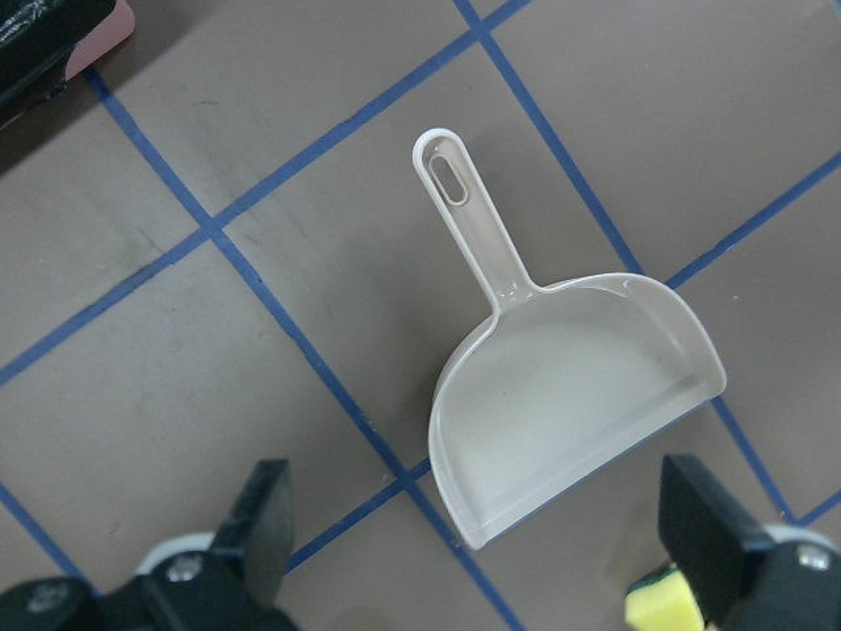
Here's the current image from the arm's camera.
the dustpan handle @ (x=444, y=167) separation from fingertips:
13 inches
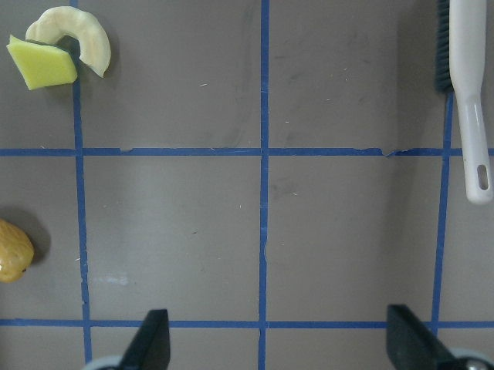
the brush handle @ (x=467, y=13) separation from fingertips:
16 inches
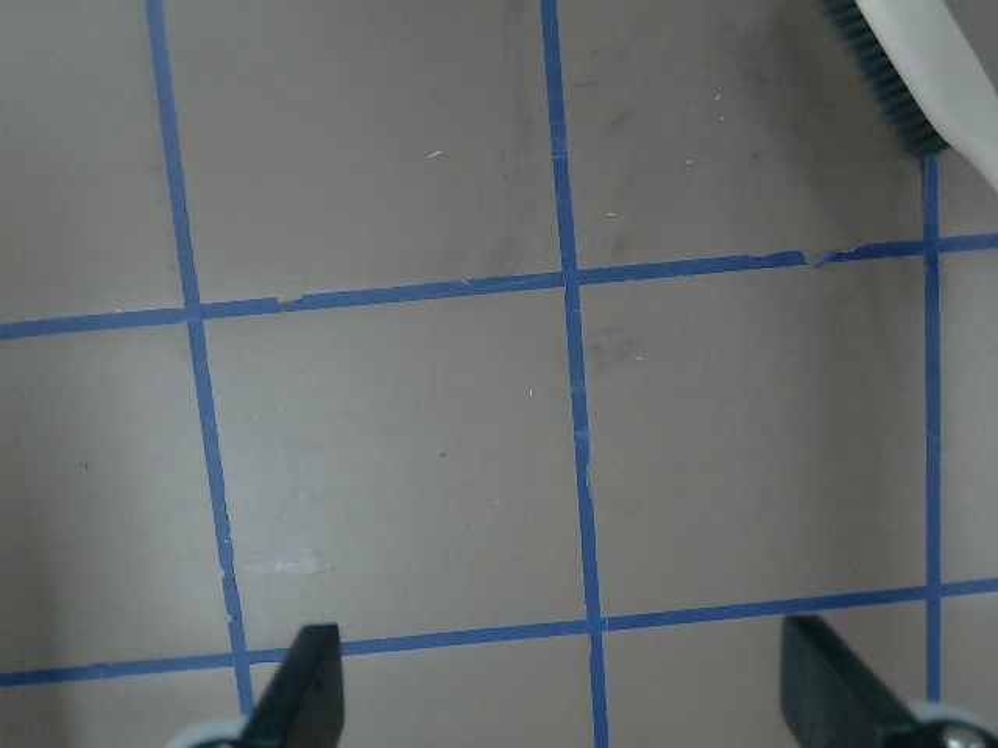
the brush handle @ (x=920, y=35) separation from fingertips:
16 inches
